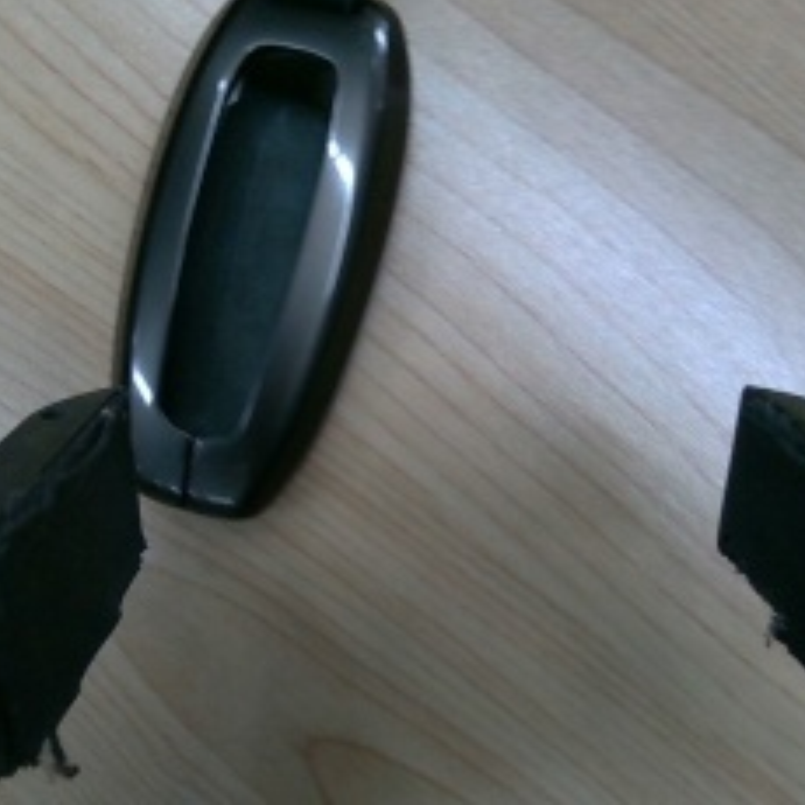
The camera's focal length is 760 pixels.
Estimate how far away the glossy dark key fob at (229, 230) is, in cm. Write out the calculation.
True size ≈ 3.7 cm
Opposite edges: (146, 208), (372, 270)
Size in the image = √((372 - 146)² + (270 - 208)²) = 234 px
Depth = focal length · true size / size in the image = 760 · 3.7 / 234 = 12.0 cm
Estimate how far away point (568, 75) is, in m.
0.134
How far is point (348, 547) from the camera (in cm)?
13.5
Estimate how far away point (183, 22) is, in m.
0.140
